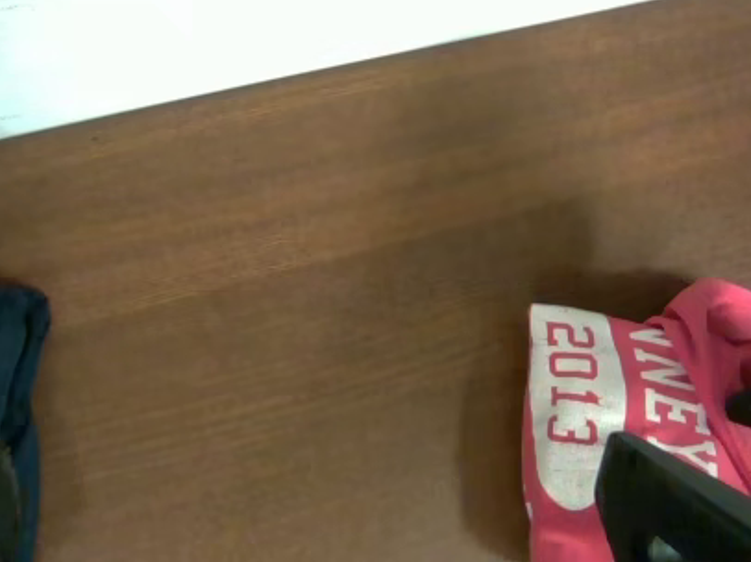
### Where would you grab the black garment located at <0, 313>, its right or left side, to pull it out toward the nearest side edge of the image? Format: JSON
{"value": "left"}

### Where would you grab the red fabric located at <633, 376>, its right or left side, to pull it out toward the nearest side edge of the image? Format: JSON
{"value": "right"}

